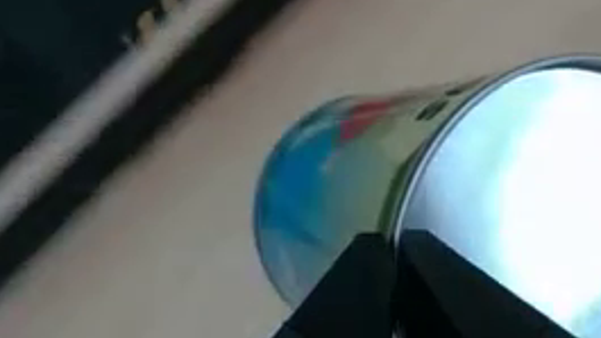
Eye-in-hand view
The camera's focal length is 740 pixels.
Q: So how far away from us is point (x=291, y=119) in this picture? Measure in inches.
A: Its depth is about 15.5 inches.
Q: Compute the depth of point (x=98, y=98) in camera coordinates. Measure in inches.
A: It's 15.4 inches away.
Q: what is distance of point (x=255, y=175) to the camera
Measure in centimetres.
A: Approximately 38.4 centimetres.
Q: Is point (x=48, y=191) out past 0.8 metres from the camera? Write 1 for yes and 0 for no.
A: 0
